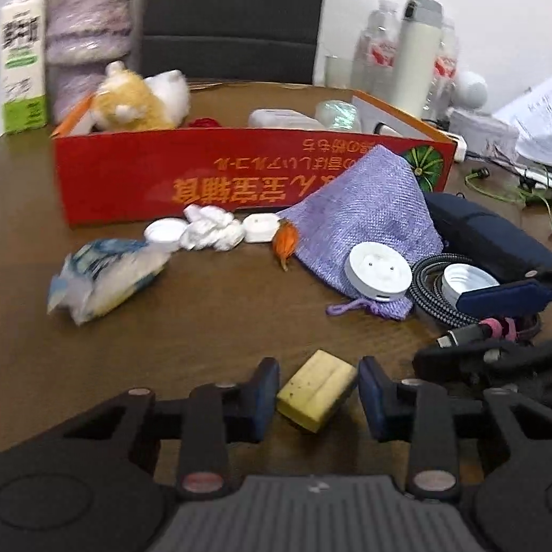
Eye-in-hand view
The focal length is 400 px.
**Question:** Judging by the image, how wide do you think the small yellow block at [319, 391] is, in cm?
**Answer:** Best guess: 2.2 cm.

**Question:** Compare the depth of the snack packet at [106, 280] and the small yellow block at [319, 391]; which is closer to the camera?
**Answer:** That's the small yellow block.

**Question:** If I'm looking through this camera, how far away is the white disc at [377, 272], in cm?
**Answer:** About 22.4 cm from the camera.

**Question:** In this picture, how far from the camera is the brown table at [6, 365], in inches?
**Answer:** Looks like 5.8 in.

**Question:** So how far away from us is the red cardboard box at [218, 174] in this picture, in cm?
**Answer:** Approximately 26.7 cm.

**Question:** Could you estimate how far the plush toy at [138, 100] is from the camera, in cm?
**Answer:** 30.8 cm or so.

